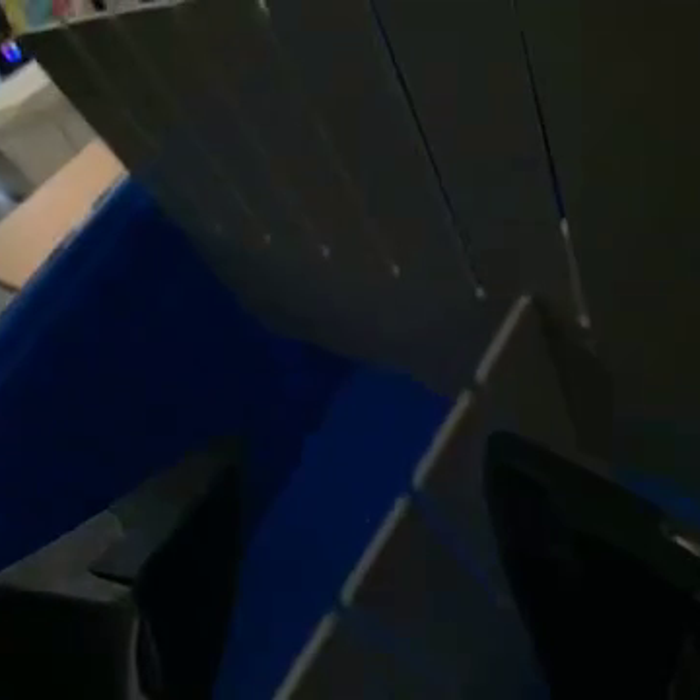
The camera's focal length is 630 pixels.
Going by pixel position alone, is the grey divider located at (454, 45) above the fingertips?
Yes.
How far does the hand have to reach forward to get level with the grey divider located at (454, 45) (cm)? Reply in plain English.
The gripper's remaining advance to be level with the grey divider located at (454, 45) is 3.4 cm.
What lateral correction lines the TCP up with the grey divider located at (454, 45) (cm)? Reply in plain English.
Measured left/right from the fingertips, the grey divider located at (454, 45) sits 1.8 cm to the right.
